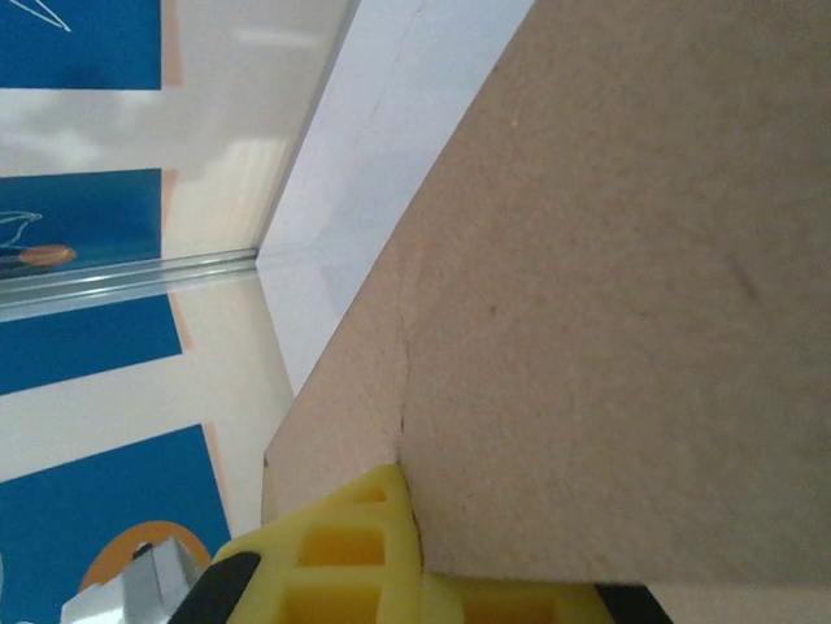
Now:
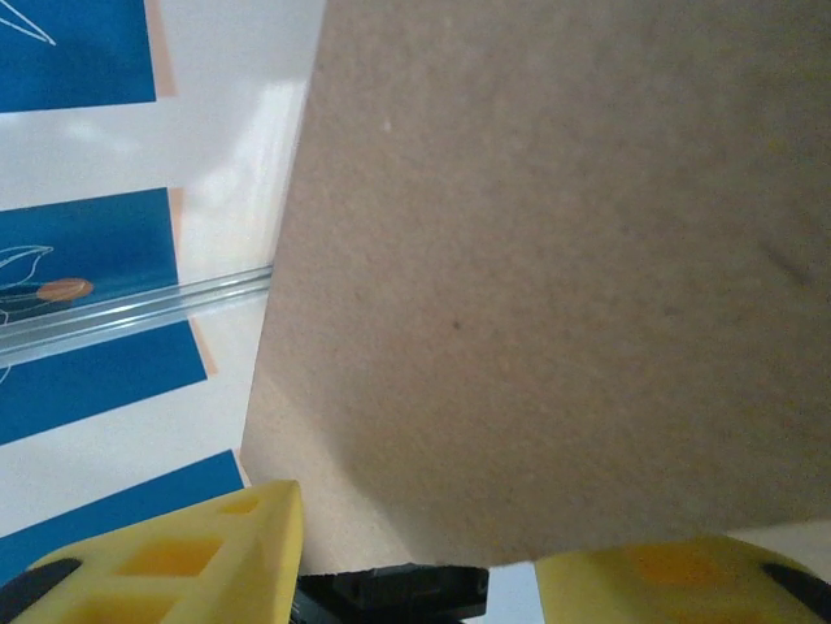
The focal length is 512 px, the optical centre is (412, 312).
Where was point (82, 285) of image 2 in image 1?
[65, 252]
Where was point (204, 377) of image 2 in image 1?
[180, 351]
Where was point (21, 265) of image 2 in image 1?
[7, 229]
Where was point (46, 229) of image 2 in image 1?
[38, 198]
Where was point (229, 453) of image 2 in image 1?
[198, 427]
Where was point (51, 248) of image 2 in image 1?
[39, 216]
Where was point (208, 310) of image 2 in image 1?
[187, 286]
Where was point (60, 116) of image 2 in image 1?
[67, 96]
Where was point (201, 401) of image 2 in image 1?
[176, 374]
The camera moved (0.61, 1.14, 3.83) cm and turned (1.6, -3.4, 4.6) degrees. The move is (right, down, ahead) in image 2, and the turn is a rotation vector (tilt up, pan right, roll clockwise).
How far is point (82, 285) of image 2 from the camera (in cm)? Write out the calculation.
Match in image 1: (65, 252)
Lens distortion: small
Corrected for the turn = (65, 252) rotated by (-1.6, 3.4, -4.6) degrees = (105, 294)
Disparity in x = 105 - 82 = 23 px
Pixels from centre = 105 - 412 = -307 px
Depth = (focal length * move right - pixels from centre * move ahead) / disparity = (512 * 0.61 - (-307) * 3.83) / 23 = (312.32 - (-1175.81)) / 23 = 1488.13 / 23 = 64.7 cm
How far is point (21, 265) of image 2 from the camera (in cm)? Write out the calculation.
Match in image 1: (7, 229)
Lens distortion: small
Corrected for the turn = (7, 229) rotated by (-1.6, 3.4, -4.6) degrees = (51, 277)
Disparity in x = 51 - 21 = 30 px
Pixels from centre = 51 - 412 = -361 px
Depth = (focal length * move right - pixels from centre * move ahead) / disparity = (512 * 0.61 - (-361) * 3.83) / 30 = (312.32 - (-1382.63)) / 30 = 1694.95 / 30 = 56.5 cm
